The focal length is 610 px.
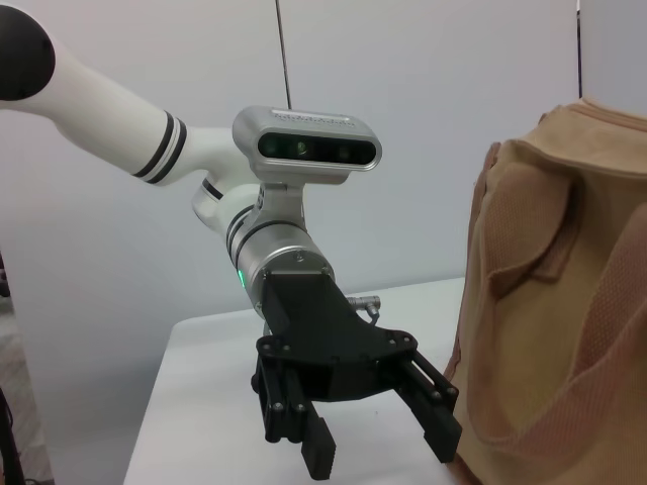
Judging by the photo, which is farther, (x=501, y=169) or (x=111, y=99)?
(x=111, y=99)

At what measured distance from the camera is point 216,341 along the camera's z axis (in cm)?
71.1

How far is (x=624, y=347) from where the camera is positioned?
0.24 metres

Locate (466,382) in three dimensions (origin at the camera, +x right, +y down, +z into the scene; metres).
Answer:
(0.066, 0.067, 0.297)

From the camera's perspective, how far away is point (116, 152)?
48.6 cm

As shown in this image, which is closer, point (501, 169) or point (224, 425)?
point (501, 169)

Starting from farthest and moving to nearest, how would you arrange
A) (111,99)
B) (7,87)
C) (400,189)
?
(400,189) → (111,99) → (7,87)

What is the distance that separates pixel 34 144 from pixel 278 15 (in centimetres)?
34.1

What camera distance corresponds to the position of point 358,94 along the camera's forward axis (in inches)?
31.71

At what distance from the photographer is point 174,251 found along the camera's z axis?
0.81 m

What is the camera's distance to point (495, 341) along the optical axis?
0.30 meters

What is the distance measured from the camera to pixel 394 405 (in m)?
0.53

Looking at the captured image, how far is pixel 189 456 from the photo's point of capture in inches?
19.15

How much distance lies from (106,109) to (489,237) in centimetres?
31.6

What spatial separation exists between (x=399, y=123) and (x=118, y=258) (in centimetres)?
41.1

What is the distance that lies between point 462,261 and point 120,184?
47.4 cm

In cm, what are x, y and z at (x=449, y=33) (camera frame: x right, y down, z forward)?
(15.6, -27.6, 80.8)
